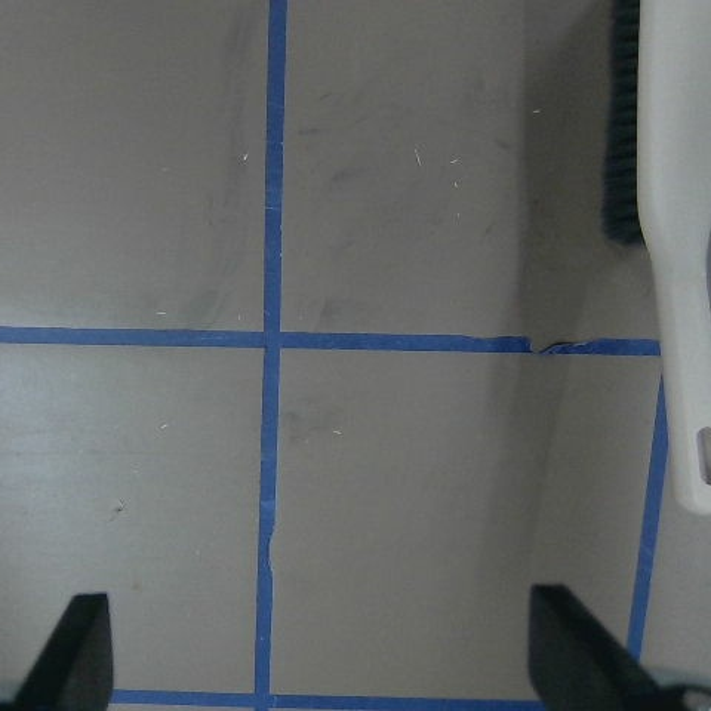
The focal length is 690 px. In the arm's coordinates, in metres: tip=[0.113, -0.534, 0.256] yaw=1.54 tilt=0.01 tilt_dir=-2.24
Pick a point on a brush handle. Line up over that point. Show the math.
Brush handle: pixel (699, 465)
Going straight down, the gripper lands at: (291, 411)
Gap right in the picture ≈ 0.196 m
Gap up in the picture ≈ -0.017 m
Picture right, in the arm's axes = (cos(yaw), sin(yaw)) = (cos(1.54), sin(1.54)) = (0.031, 1.000)
Picture up, in the arm's axes = (-sin(yaw), cos(yaw)) = (-1.000, 0.031)
Move = gap right × picture right + gap up × picture up = 0.196 × (0.031, 1.000) + (-0.017) × (-1.000, 0.031) = (0.023, 0.195) m
New position = tip + move = (0.113, -0.534) + (0.023, 0.195) = (0.136, -0.339) m
Distance to move = √(0.023² + 0.195²) = 0.196 m
Lined up to begin with (within 0.02 m)? 0.196 ≥ 0.02, so no
